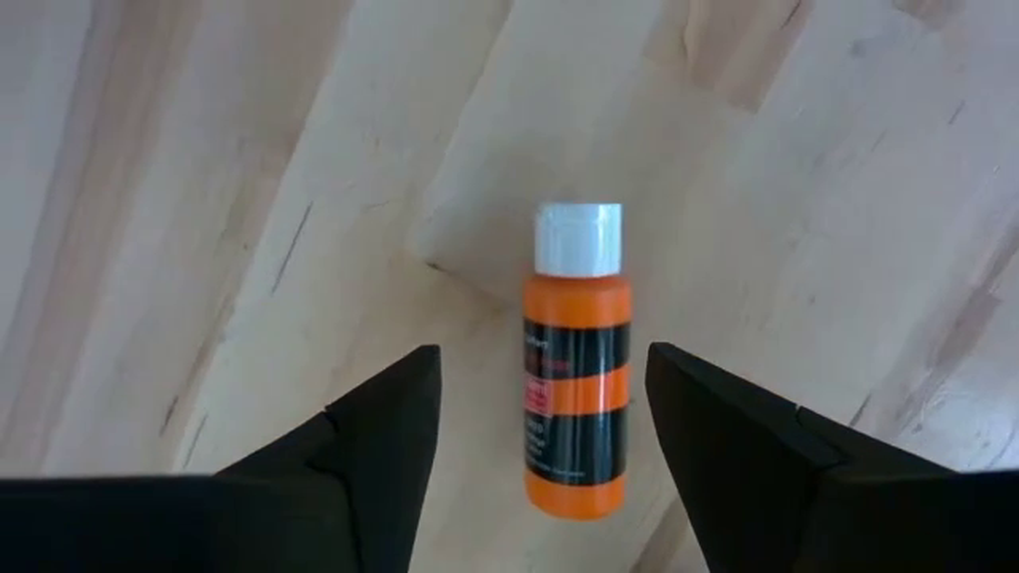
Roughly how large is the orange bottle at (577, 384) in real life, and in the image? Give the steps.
True span: about 9.6 cm
Edges: (577, 204), (577, 518)
Span in pixels = 518 - 204 = 314 px
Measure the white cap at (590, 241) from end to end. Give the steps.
True span: about 2.5 cm
Edges: (535, 241), (621, 241)
Span in pixels = 621 - 535 = 86 px
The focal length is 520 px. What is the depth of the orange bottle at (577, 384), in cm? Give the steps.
Depth = focal length * true span / span in pixels = 520 * 9.6 / 314 = 15.9 cm
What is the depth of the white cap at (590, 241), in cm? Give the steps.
Depth = focal length * true span / span in pixels = 520 * 2.5 / 86 = 15.1 cm
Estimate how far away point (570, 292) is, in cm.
15.0
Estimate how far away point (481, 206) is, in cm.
17.5
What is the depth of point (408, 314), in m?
0.182
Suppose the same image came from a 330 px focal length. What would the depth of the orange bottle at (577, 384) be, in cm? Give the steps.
Depth = focal length * true span / span in pixels = 330 * 9.6 / 314 = 10.1 cm
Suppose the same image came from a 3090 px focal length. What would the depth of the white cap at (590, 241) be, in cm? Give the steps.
Depth = focal length * true span / span in pixels = 3090 * 2.5 / 86 = 89.8 cm
